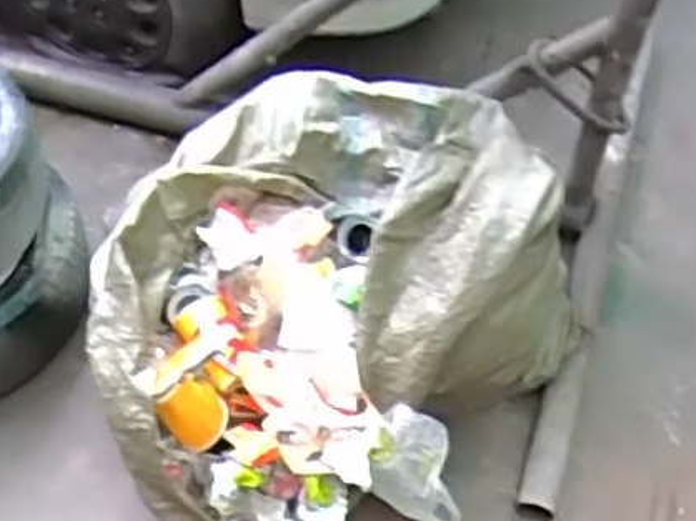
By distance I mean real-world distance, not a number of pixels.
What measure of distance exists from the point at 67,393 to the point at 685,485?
0.997 m

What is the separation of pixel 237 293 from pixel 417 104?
1.326 ft

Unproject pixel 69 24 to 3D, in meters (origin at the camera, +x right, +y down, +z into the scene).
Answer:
(-0.609, -0.517, 2.022)

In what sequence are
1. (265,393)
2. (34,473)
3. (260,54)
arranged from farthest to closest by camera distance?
(260,54) > (34,473) > (265,393)

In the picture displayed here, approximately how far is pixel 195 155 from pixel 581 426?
0.760 meters

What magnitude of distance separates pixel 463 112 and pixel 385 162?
6.65 inches

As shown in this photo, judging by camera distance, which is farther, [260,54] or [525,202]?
[260,54]

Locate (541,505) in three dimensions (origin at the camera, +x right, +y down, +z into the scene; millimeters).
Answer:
(294, 374, 1451)

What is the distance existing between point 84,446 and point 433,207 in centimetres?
66.1

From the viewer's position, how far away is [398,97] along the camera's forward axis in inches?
58.97

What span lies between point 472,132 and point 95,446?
76.6 cm

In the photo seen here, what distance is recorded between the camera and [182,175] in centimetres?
142.5

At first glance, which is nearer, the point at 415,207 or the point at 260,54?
the point at 415,207

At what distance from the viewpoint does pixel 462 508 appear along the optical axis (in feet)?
4.637

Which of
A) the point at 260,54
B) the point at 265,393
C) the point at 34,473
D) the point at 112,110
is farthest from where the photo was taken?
the point at 112,110

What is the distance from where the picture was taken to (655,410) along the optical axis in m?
1.586

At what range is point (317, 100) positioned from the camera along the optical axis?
4.943 feet

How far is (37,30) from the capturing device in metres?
2.074

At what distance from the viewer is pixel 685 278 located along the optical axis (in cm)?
175.0

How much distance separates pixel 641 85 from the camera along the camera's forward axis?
2082 millimetres

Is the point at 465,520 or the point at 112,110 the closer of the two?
the point at 465,520

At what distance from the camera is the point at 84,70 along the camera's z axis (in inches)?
77.04

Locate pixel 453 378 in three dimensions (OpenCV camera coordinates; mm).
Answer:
(158, 178, 1426)
